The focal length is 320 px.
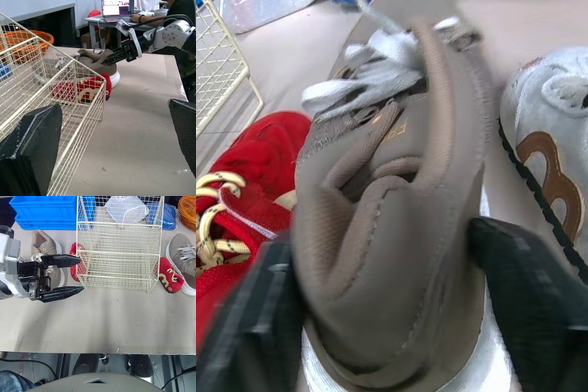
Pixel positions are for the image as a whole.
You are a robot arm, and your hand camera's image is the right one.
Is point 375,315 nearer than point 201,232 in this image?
Yes

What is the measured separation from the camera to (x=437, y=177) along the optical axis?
0.085m

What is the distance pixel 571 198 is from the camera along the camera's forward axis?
5.76 inches

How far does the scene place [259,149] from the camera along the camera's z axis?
7.34 inches

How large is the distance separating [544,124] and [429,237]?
0.118 m

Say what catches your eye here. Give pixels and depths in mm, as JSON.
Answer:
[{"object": "white shoe", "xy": [571, 154], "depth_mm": 143}]

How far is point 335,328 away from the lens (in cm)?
6.6

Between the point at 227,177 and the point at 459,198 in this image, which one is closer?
the point at 459,198

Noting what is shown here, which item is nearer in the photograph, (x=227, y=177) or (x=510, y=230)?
(x=510, y=230)

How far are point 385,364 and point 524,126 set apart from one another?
5.81 inches

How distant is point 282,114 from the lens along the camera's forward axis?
0.701ft

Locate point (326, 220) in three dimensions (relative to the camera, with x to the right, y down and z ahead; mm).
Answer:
(-14, 5, 68)

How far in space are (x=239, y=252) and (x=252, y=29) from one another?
14.65 inches

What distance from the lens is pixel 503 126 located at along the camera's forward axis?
0.200 metres

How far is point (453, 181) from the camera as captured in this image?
0.087m

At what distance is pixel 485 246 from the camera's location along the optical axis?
8.3 cm

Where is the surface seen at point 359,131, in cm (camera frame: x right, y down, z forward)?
(-1.2, -2.3, 11.2)

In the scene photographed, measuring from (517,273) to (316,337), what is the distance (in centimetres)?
4.7
